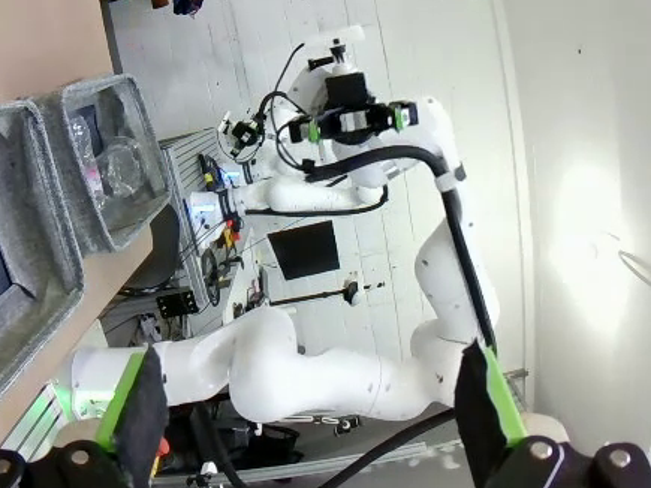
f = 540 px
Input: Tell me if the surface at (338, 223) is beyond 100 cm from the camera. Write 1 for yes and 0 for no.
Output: 1
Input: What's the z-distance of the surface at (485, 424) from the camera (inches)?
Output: 4.7
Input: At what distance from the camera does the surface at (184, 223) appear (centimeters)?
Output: 188.9
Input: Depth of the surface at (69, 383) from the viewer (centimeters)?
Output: 84.2
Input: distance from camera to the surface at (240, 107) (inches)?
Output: 131.0
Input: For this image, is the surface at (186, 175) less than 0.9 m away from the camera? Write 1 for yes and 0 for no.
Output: 0
